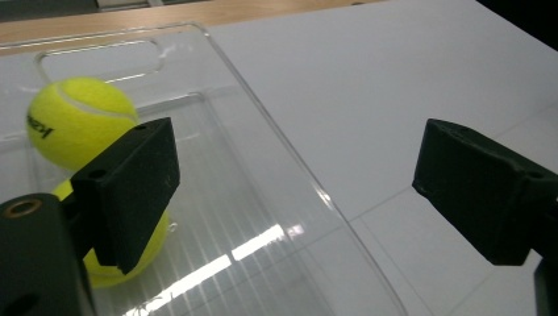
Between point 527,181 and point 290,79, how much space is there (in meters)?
0.288

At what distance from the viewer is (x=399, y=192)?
0.858 feet

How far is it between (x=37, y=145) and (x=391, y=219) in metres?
0.263

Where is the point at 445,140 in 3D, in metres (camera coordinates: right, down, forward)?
(0.049, -0.005, 0.084)

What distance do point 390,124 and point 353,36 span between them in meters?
0.173

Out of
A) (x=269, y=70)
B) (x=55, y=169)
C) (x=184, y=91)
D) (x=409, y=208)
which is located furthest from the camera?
(x=269, y=70)

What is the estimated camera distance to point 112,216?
0.216ft

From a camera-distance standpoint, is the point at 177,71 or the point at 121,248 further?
the point at 177,71

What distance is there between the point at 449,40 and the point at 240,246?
475 millimetres

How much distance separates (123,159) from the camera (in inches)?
2.79

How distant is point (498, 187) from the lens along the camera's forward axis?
68mm

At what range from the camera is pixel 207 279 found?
7.37 inches

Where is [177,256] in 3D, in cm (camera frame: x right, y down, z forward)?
(-6.9, 6.6, 19.2)

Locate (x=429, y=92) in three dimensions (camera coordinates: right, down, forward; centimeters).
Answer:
(19.3, -8.4, 36.4)

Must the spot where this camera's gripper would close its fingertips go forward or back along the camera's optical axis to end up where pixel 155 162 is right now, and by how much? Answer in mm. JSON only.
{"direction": "back", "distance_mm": 23}

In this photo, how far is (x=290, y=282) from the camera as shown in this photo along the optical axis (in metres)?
0.196

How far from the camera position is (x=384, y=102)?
337mm

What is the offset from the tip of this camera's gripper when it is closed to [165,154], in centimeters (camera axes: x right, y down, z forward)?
(-4.1, 0.4, -1.7)

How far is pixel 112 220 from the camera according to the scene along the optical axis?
0.217 feet

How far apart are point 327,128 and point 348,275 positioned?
0.144m

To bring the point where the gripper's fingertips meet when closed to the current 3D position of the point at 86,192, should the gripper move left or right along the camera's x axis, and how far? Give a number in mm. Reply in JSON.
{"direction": "left", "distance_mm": 48}

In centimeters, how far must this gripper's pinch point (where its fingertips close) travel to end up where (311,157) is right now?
16.1

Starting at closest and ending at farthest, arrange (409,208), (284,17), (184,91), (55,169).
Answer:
(55,169) → (409,208) → (184,91) → (284,17)

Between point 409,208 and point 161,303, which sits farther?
point 409,208

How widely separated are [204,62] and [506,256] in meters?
0.311

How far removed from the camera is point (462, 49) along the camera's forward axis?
0.453 meters

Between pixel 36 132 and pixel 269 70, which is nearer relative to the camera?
pixel 36 132
